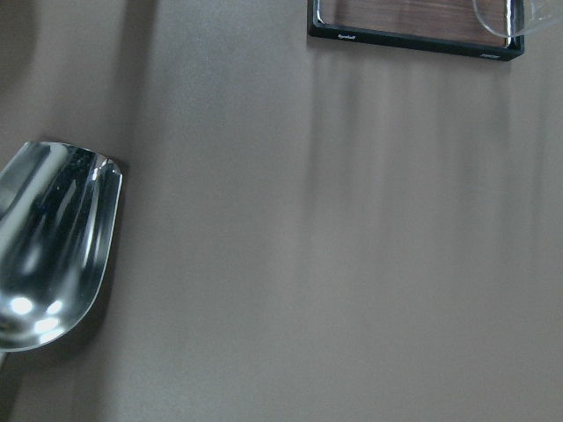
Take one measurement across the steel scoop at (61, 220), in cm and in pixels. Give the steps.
Actual span ≈ 13.6 cm
Opposite edges: (61, 143), (61, 335)
Span in pixels = 335 − 143 = 192 px
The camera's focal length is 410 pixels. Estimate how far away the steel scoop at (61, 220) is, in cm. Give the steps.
Depth = focal length × actual span ÷ span in pixels = 410 × 13.6 ÷ 192 = 29.0 cm
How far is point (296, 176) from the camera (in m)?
0.35
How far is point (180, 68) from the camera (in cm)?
33.6
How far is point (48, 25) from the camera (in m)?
0.32
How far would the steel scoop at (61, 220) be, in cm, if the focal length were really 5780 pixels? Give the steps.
Depth = focal length × actual span ÷ span in pixels = 5780 × 13.6 ÷ 192 = 409.4 cm
